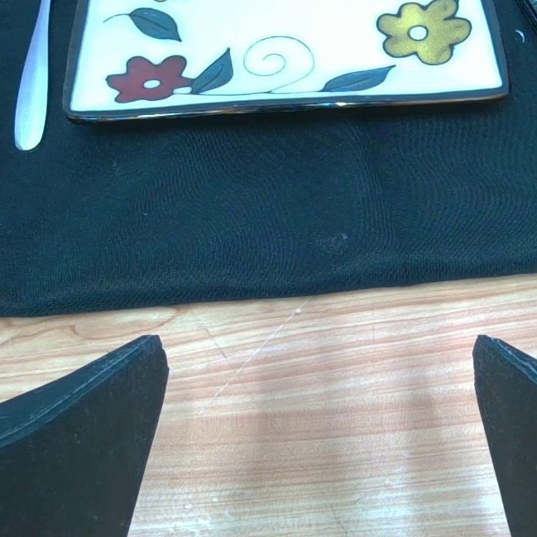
Would translating the gripper in the image's +x direction increase its horizontal distance from the flowered plate at (179, 55)?
Options: Yes | No
Answer: Yes
Does going left move the gripper toward the black cloth at (256, 206)?
Options: Yes | No
Answer: Yes
The black cloth at (256, 206) won't move. To reach it, does the flowered plate at (179, 55) go up or down in the image?
Options: down | up
Answer: down
